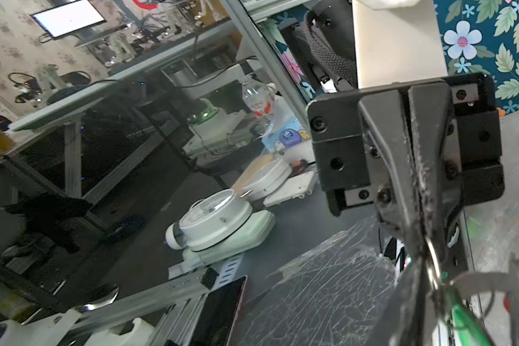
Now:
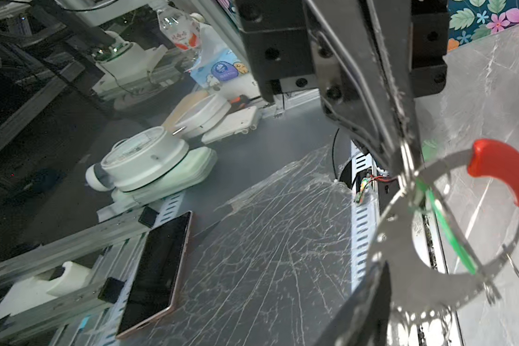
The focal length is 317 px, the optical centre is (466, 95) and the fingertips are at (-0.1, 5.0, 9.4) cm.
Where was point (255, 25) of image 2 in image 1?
[322, 135]
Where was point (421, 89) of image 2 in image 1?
[478, 193]
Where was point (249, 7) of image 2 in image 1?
[318, 119]
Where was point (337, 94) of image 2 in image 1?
[387, 197]
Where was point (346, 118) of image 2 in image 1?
[392, 220]
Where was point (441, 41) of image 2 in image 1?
[492, 139]
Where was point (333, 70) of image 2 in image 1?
[383, 172]
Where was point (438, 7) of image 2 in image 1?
[486, 107]
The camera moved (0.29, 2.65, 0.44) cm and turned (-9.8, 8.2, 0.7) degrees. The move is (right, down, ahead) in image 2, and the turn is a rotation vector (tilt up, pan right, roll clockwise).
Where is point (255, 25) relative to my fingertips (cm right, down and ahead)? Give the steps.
Match in image 1: (322, 135)
Lens distortion: small, but non-square pixels can throw off triangulation
Depth ≈ 13.3 cm
Right of the camera = (x − centre x) × depth ÷ focal length = (255 − 466) × 13.3 ÷ 317 = -8.9 cm
Down from the camera = (y − centre y) × depth ÷ focal length = (25 − 95) × 13.3 ÷ 317 = -2.9 cm
Offset = (right, down, depth) − fingertips = (-8.9, -2.9, 13.3) − (-0.1, 5.0, 9.4) = (-8.8, -7.9, 3.9) cm
Between the fingers? no
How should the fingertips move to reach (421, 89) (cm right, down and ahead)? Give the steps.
Match in image 1: (478, 193)
Lens distortion: small, but non-square pixels can throw off triangulation
Depth ≈ 19.3 cm
Right of the camera = (x − centre x) × depth ÷ focal length = (421 − 466) × 19.3 ÷ 317 = -2.7 cm
Down from the camera = (y − centre y) × depth ÷ focal length = (89 − 95) × 19.3 ÷ 317 = -0.4 cm
Offset = (right, down, depth) − fingertips = (-2.7, -0.4, 19.3) − (-0.1, 5.0, 9.4) = (-2.6, -5.4, 9.9) cm
Between the fingers? no
